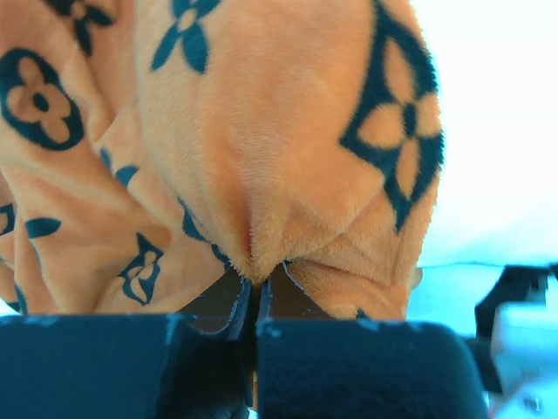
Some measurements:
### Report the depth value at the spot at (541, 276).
Approximately 20.1cm.

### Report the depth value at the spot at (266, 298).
Approximately 8.8cm.

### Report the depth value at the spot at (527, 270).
Approximately 20.7cm.

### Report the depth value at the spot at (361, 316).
Approximately 11.6cm.

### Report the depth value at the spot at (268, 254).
Approximately 10.4cm.

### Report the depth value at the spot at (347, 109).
Approximately 10.4cm.

